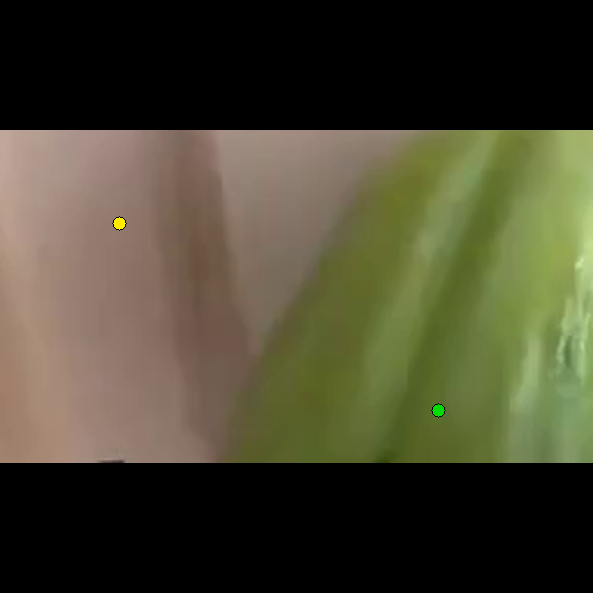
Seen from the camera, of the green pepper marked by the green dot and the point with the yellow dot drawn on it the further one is the point with the yellow dot drawn on it.
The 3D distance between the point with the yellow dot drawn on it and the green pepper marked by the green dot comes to 0.079 m.
